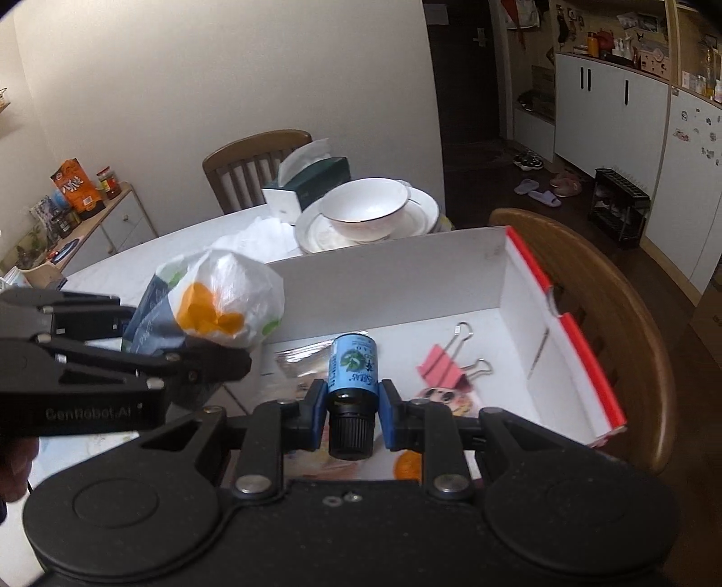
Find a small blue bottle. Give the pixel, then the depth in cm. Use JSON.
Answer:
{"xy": [353, 366], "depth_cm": 13.7}

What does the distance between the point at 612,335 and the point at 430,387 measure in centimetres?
25.6

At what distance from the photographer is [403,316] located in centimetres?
35.7

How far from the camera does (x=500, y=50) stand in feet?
6.589

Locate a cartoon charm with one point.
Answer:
(445, 398)

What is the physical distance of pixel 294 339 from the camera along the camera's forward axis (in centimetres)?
37.6

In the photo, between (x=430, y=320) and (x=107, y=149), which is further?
(x=107, y=149)

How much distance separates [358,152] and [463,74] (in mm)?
1929

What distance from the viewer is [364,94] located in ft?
3.461

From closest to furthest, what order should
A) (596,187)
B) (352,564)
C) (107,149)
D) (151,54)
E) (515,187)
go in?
(352,564), (151,54), (107,149), (596,187), (515,187)

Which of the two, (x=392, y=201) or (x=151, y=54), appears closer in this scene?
(x=392, y=201)

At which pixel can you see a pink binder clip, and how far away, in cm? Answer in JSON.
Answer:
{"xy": [445, 361], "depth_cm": 28.8}

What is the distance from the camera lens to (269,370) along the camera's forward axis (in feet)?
1.154

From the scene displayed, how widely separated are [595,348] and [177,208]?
4.852 feet

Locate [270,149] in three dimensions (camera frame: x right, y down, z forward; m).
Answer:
(-0.305, -0.581, 1.104)

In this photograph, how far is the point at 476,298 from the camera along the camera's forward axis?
13.47 inches

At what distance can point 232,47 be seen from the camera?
85.8cm

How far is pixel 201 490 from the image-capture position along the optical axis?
5.0 cm

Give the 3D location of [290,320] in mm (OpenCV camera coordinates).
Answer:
(-68, 13, 354)

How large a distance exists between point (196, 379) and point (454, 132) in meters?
3.081

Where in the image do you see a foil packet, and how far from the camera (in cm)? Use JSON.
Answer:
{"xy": [298, 357], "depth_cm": 35.5}
